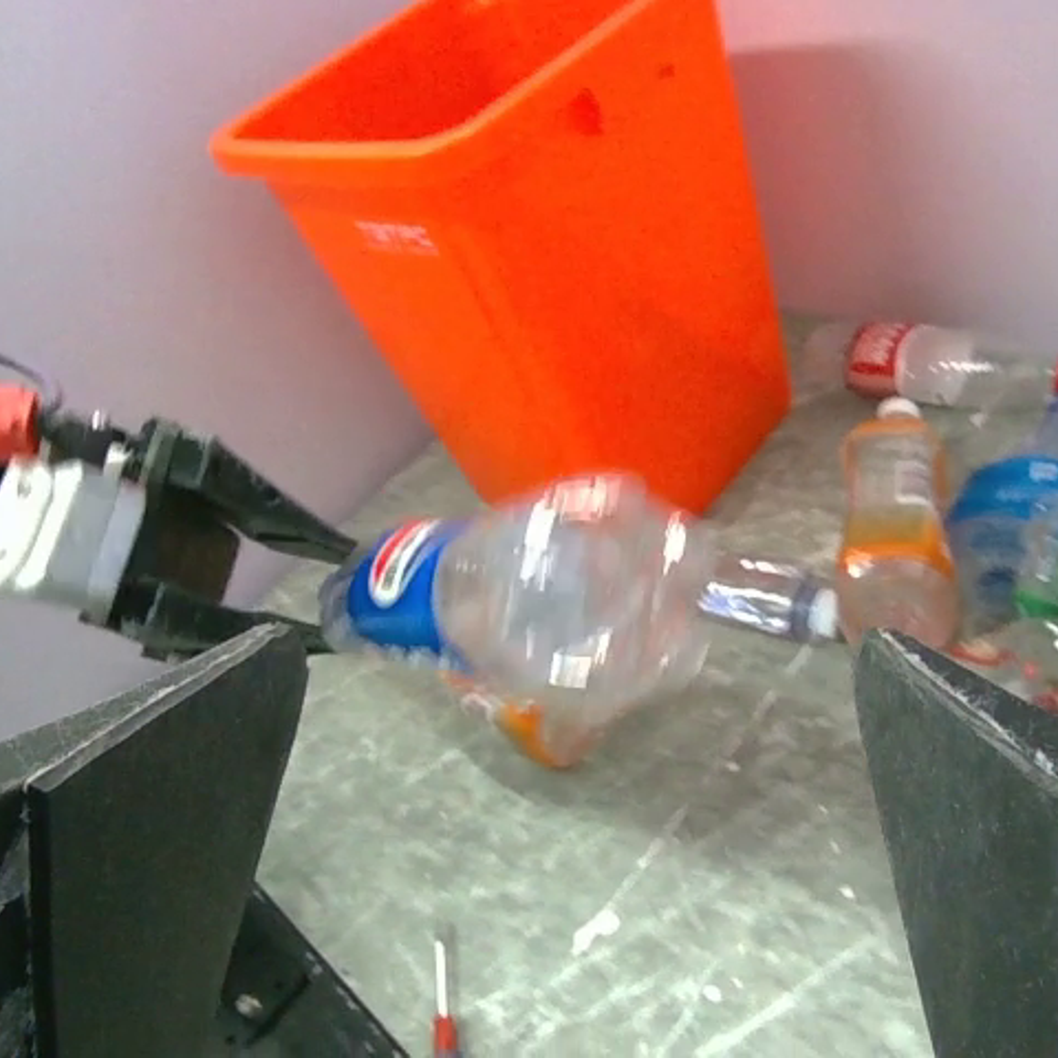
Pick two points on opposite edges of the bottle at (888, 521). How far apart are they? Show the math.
True size ≈ 5.6 cm
Edge pixels: (845, 521), (940, 521)
Size in the image = 940 − 845 = 95 px
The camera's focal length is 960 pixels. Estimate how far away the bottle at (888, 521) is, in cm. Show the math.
Distance from the camera = focal length × true size / size in the image = 960 × 5.6 / 95 = 56.6 cm
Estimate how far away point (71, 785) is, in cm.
8.7
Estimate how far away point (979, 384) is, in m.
0.777
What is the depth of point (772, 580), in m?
0.668
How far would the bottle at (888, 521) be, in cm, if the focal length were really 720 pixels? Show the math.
Distance from the camera = focal length × true size / size in the image = 720 × 5.6 / 95 = 42.4 cm
